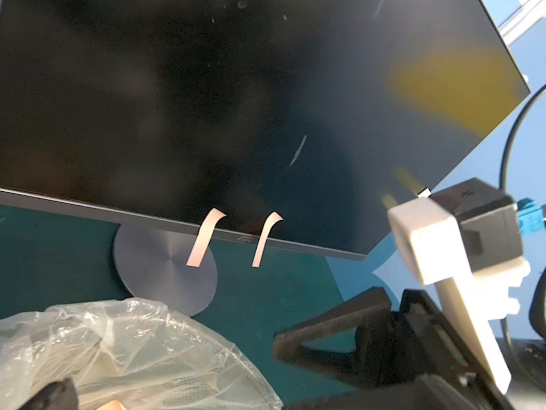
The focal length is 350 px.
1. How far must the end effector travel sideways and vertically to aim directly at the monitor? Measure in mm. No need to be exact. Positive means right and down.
[+2, -50]
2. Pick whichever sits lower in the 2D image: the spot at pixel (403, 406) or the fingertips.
The spot at pixel (403, 406).
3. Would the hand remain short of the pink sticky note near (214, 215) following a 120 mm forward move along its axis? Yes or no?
Yes.
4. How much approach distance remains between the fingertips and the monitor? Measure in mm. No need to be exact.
241
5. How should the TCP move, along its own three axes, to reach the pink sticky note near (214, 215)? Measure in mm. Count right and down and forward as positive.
[-37, +123, +286]
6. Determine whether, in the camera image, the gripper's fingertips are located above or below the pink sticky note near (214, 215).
Below.
